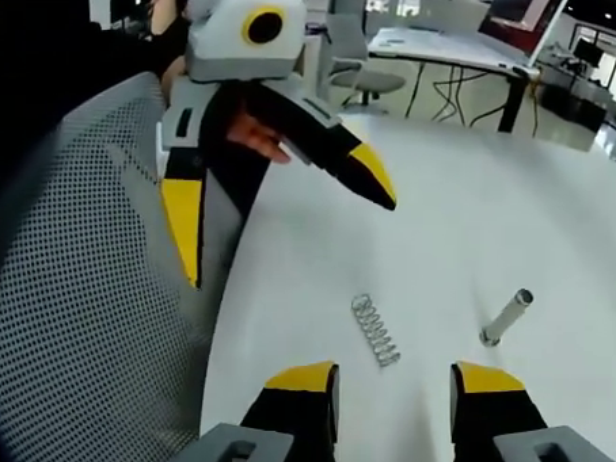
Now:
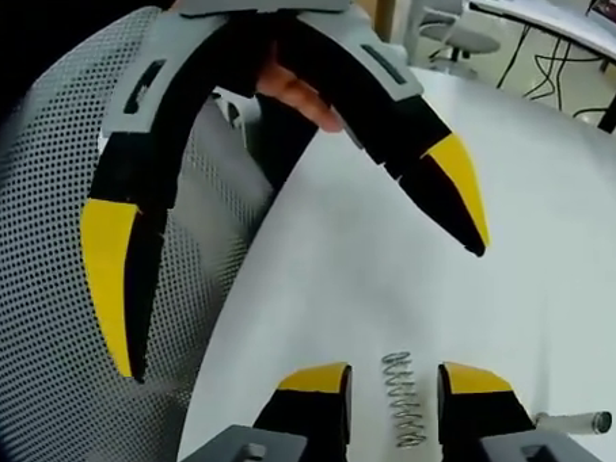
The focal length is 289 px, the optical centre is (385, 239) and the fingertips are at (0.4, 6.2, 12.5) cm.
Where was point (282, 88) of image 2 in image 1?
[247, 135]
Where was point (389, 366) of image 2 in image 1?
[358, 312]
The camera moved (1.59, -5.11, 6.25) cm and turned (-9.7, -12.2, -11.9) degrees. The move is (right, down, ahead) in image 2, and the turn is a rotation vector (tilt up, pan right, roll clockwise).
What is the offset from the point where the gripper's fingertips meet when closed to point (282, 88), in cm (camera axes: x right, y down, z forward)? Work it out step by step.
Match in image 1: (247, 135)
Lens distortion: too large to triangulate
Depth by eye ≈ 15.0 cm
Right of the camera ≈ -6.2 cm
Down from the camera ≈ -9.2 cm
Offset = (right, down, depth) - fingertips = (-6.2, -9.2, 15.0) - (0.4, 6.2, 12.5) = (-6.6, -15.4, 2.5) cm
Between the fingers? no
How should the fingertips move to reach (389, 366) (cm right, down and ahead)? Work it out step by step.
Match in image 1: (358, 312)
Lens distortion: small
Without the rotation = (358, 312) rotated by (9.7, 12.2, 11.9) degrees = (410, 261)
Parallax in y = 261 - 366 = -105 px
Pixels from centre = 261 - 239 = 22 px
Depth = (focal length * move down - pixels from centre * move ahead) / parallax = (289 * (-5.11) - 22 * 6.25) / (-105) = (-1476.79 - 137.5) / (-105) = -1614.29 / (-105) = 15.4 cm
Right of the camera ≈ 0.2 cm
Down from the camera ≈ 7.2 cm
Offset = (right, down, depth) - fingertips = (0.2, 7.2, 15.4) - (0.4, 6.2, 12.5) = (-0.2, 1.0, 2.9) cm
Between the fingers? no
